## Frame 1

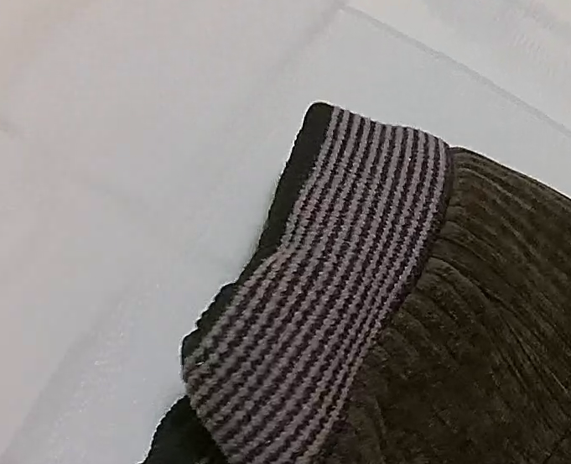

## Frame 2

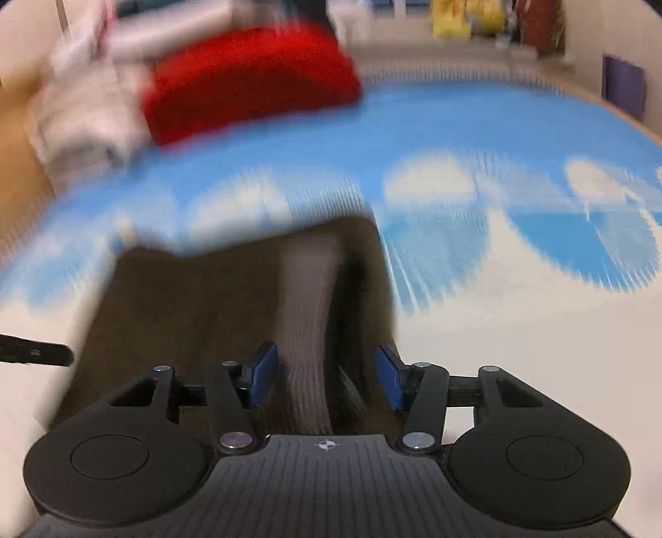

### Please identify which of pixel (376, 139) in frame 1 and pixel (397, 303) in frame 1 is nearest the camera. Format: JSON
{"estimate": "pixel (397, 303) in frame 1"}

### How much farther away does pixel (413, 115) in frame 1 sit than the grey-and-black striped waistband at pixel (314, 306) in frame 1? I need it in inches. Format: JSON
{"estimate_in": 4.4}

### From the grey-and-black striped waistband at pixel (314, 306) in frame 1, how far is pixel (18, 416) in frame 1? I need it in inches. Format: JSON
{"estimate_in": 4.1}

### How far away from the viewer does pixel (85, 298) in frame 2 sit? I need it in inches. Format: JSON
{"estimate_in": 14.2}

